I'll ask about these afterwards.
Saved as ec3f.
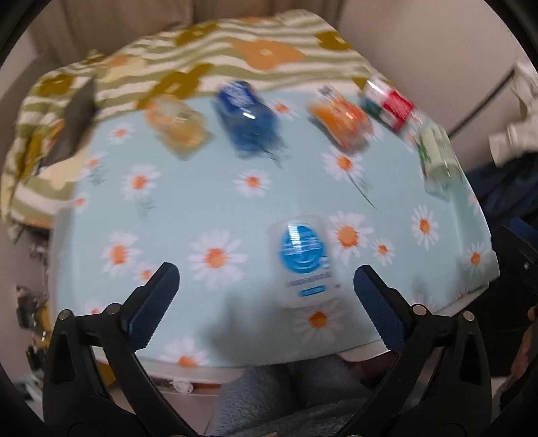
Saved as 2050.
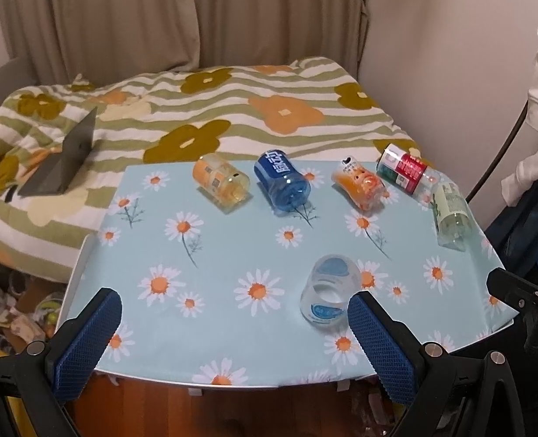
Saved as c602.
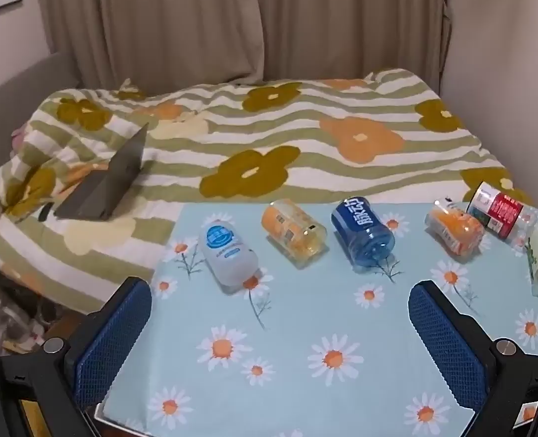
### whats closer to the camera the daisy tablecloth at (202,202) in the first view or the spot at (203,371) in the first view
The spot at (203,371) in the first view

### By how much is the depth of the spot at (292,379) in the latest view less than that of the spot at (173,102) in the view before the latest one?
74.8cm

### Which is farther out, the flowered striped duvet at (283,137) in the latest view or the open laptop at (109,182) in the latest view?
The flowered striped duvet

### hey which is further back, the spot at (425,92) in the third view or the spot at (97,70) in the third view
The spot at (97,70) in the third view

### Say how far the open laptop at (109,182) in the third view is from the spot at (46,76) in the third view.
About 109.5cm

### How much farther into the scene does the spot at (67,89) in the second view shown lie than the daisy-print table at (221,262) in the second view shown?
About 77.2cm

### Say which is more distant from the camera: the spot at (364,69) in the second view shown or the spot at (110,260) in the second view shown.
The spot at (364,69) in the second view shown

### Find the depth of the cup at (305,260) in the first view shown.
About 16.3cm

